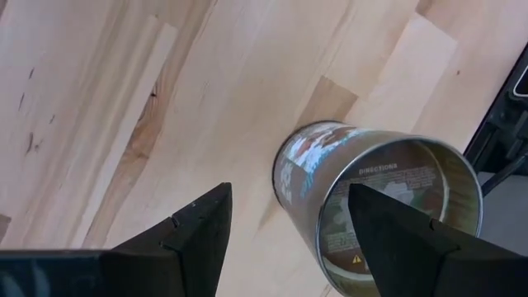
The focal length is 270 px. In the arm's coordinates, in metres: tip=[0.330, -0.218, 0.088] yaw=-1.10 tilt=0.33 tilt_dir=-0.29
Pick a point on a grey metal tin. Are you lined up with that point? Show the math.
Grey metal tin: pixel (330, 165)
Spot straight below the gripper: (254, 166)
Offset right in the picture ≈ 0.018 m
Offset up in the picture ≈ 0.012 m
Picture right, in the arm's axes = (cos(yaw), sin(yaw)) = (cos(-1.10), sin(-1.10)) = (0.454, -0.891)
Picture up, in the arm's axes = (-sin(yaw), cos(yaw)) = (0.891, 0.454)
Move = offset right × picture right + offset up × picture up = 0.018 × (0.454, -0.891) + 0.012 × (0.891, 0.454) = (0.019, -0.011) m
Target = tip + move = (0.330, -0.218) + (0.019, -0.011) = (0.349, -0.229) m
Distance to move = √(0.019² + (-0.011)²) = 0.022 m
Lined up (within 0.02 m)? 0.022 ≥ 0.02, so no
